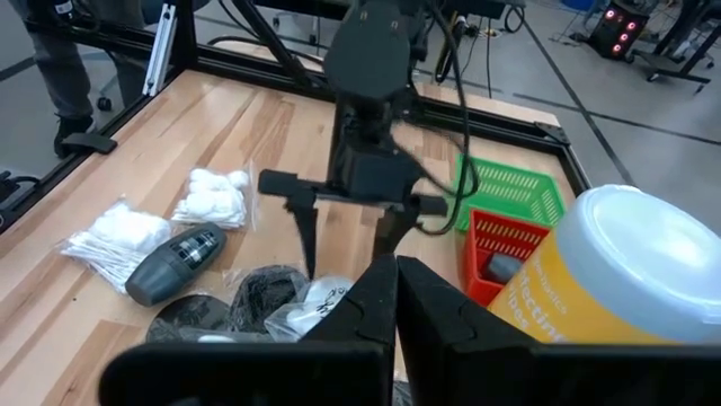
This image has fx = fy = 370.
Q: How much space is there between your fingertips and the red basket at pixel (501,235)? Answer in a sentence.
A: The distance from the fingertips to the red basket is 0.399 m.
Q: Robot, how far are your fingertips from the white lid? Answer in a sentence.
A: The separation between the fingertips and the white lid measures 0.186 m.
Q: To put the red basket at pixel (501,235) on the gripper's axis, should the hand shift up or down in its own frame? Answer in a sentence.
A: In the tool frame, pointing straight at the red basket at pixel (501,235) requires the gripper to move down.
